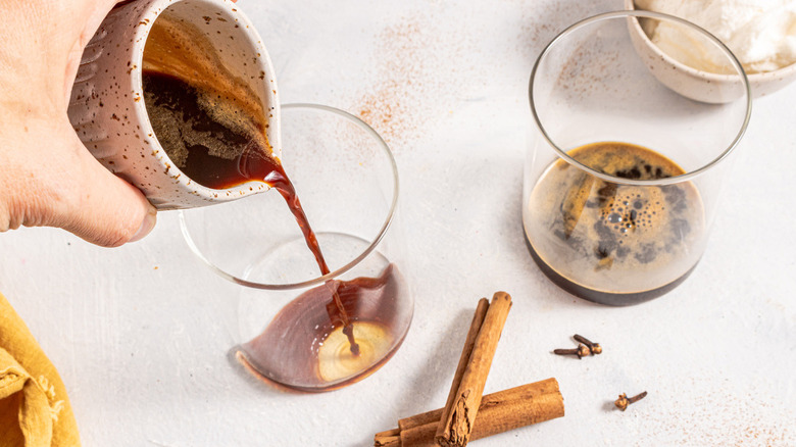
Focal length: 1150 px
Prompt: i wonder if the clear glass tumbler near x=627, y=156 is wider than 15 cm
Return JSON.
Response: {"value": false}

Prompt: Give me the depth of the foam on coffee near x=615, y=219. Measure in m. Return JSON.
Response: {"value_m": 0.459}

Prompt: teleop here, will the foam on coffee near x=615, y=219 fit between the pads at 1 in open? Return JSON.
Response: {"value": false}

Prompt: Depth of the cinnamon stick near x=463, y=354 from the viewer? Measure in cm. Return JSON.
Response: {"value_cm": 45.5}

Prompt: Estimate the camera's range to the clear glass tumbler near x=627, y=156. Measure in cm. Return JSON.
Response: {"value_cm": 48.3}

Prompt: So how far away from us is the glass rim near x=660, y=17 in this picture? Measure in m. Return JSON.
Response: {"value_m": 0.442}

